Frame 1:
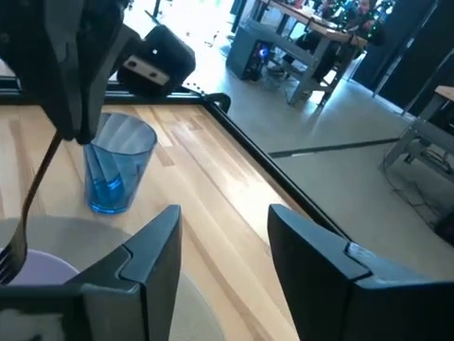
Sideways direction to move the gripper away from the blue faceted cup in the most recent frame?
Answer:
Right
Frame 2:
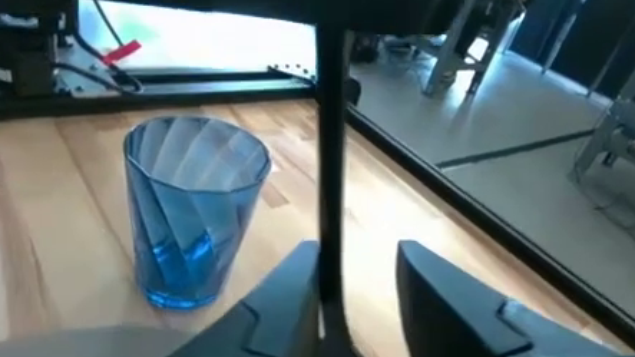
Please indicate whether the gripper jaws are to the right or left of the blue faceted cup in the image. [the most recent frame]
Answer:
Right
